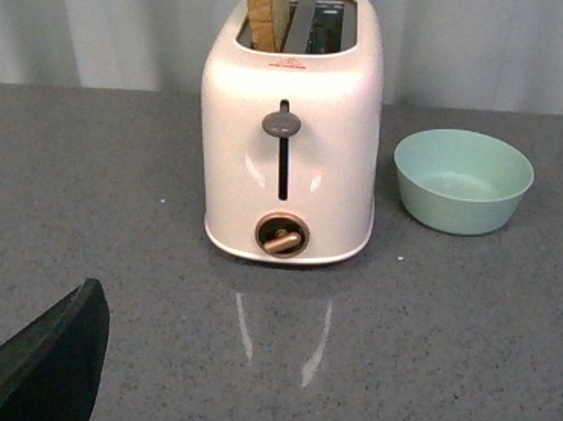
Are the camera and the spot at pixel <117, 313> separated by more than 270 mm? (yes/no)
Yes.
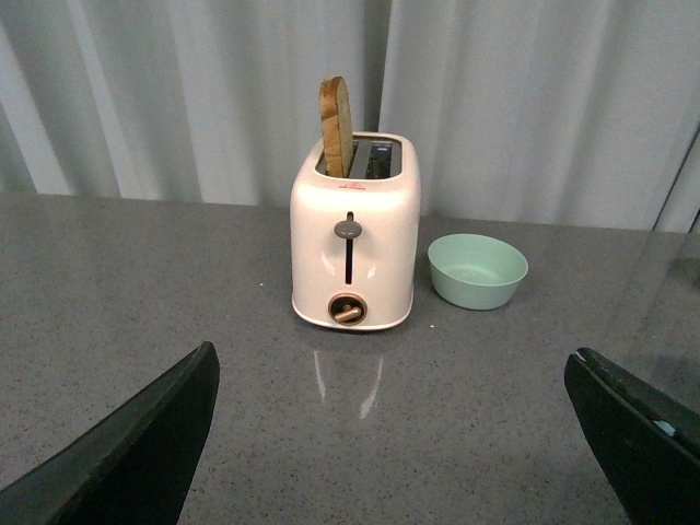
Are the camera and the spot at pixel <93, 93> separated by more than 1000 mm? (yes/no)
No.
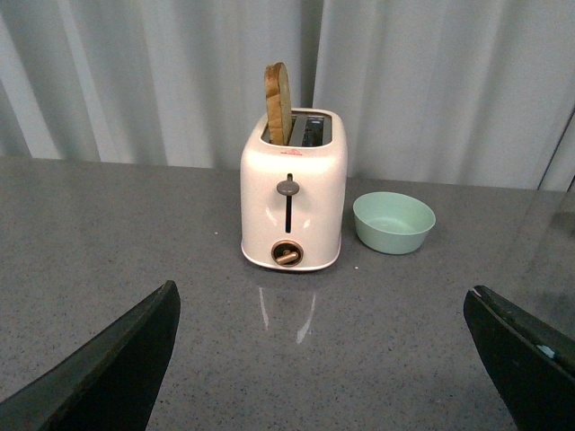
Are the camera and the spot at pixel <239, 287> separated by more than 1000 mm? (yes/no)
No.
